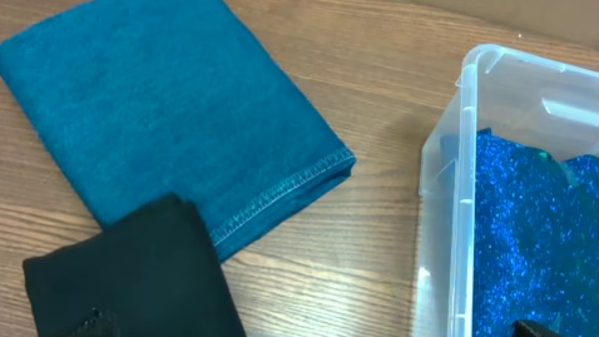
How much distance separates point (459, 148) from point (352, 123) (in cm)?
16.2

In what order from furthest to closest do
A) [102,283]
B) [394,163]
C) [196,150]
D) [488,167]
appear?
[394,163], [488,167], [196,150], [102,283]

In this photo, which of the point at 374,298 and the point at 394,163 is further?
the point at 394,163

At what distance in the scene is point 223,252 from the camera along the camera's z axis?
34.5 centimetres

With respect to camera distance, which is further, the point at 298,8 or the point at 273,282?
the point at 298,8

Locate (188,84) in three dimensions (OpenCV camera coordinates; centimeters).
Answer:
(-10.5, -7.9, 39.3)

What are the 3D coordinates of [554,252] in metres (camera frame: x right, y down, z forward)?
(0.242, 0.080, 0.372)

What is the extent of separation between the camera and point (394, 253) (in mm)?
404

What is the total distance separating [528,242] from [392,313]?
0.474ft

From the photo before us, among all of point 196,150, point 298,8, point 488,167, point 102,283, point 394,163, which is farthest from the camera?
point 298,8

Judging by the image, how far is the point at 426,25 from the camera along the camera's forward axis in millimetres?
544

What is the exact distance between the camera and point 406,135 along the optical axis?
46.6 cm

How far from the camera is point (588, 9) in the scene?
0.53 meters

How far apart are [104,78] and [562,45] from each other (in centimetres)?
58.3

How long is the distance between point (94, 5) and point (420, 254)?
15.93 inches

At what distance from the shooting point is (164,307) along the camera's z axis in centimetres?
28.8

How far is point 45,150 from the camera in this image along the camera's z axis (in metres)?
0.40

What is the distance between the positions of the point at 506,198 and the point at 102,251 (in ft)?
1.17

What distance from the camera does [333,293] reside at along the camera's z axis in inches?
14.92

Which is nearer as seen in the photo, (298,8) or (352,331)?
(352,331)

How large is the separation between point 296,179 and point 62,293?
0.20m

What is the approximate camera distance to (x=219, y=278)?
0.31 meters

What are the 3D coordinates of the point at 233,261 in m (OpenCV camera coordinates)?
(-0.062, 0.087, 0.381)
